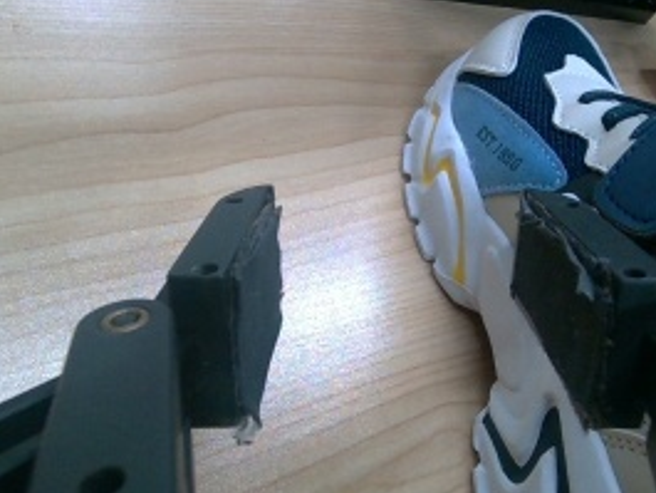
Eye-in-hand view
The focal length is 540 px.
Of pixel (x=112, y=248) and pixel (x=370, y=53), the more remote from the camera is pixel (x=370, y=53).
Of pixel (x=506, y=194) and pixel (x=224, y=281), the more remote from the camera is pixel (x=506, y=194).
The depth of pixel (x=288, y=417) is 13.1 cm.
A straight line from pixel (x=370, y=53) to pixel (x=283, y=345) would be 13.8 cm long.
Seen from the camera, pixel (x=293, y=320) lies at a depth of 14.5 cm.
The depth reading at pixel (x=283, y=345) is 14.0 cm.
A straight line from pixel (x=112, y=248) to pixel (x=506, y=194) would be 10.6 cm long.
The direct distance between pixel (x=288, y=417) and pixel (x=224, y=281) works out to 6.7 cm.
